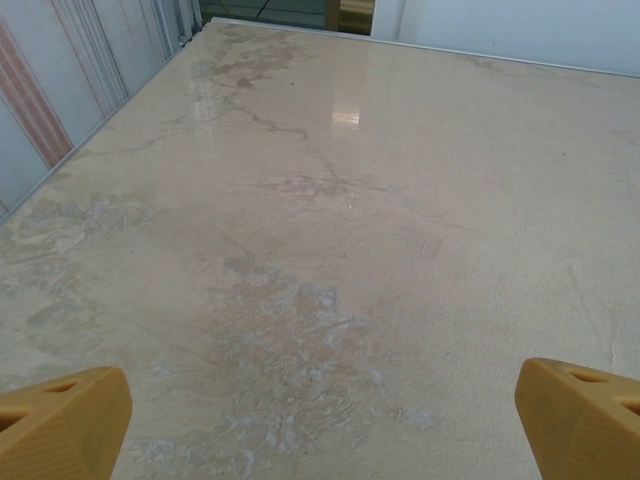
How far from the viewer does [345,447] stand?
6.95 inches

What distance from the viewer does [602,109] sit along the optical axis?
37.2cm

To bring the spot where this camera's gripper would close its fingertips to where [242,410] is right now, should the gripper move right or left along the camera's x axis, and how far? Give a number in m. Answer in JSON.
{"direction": "left", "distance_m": 0.037}

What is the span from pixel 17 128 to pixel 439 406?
1.242 feet

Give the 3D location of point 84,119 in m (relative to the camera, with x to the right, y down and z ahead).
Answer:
(-0.233, -0.121, 0.390)

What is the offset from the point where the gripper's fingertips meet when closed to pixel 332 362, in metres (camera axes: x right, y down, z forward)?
(0.006, 0.029, 0.109)

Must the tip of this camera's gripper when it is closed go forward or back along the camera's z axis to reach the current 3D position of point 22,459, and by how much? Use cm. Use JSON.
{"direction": "back", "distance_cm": 3.0}

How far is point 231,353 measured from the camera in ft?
0.668

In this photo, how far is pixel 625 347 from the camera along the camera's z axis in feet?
0.699

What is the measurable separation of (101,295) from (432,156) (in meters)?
0.256

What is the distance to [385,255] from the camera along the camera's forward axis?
24.9 centimetres

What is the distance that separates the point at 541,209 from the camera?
0.921 ft

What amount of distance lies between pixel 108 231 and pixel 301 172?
13.9 centimetres

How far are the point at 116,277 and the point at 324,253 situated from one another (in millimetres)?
126

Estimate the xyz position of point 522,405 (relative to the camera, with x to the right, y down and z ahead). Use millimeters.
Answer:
(49, 39, 92)

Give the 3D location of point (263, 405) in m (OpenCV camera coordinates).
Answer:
(-0.025, 0.079, 0.187)

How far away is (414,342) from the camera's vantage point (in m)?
0.211

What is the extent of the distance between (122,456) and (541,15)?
598 millimetres

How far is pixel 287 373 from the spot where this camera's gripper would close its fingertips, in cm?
11.1

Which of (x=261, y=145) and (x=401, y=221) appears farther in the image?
(x=261, y=145)

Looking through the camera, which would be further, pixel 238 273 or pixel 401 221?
pixel 401 221

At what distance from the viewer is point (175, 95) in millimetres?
362

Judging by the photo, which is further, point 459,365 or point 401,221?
point 401,221

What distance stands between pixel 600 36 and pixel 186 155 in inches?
20.12

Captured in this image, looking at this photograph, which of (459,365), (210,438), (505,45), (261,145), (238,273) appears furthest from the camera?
(505,45)

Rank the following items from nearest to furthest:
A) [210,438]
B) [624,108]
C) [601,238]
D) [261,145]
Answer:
[210,438] → [601,238] → [261,145] → [624,108]

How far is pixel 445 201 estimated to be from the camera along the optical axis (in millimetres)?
283
